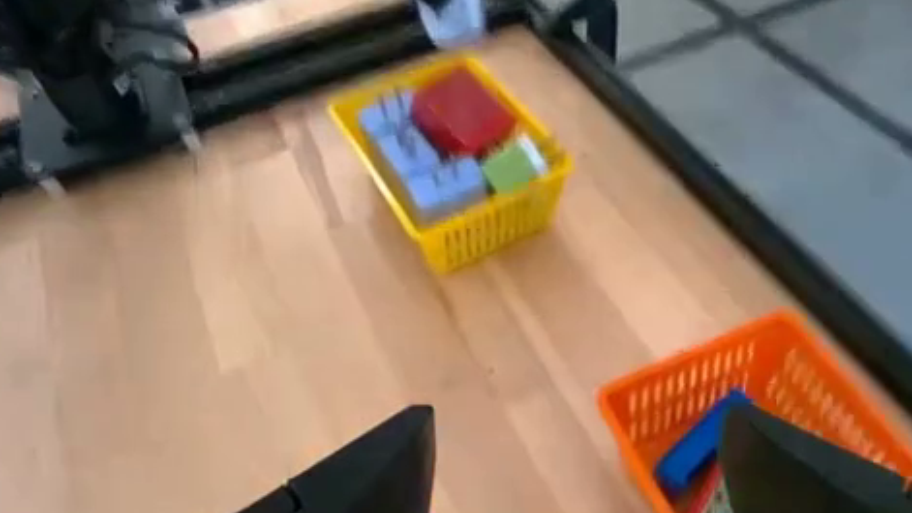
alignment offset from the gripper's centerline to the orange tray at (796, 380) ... 12.9 cm right, 8.5 cm down
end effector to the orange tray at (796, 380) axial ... 19.7 cm
